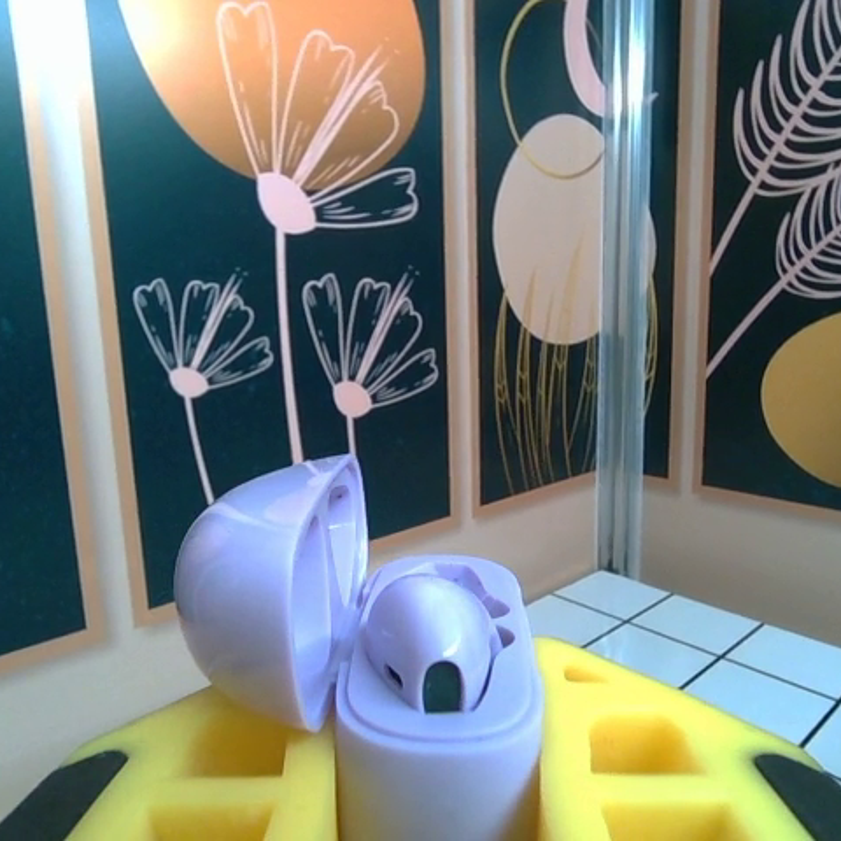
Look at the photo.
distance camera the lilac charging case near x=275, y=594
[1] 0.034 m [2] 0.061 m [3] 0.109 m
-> 2
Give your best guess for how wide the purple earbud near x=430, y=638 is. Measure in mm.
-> 13 mm
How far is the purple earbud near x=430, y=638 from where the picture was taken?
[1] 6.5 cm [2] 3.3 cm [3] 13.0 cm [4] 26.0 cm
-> 1
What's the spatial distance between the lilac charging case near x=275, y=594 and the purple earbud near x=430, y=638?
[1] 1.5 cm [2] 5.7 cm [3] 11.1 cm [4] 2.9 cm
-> 1
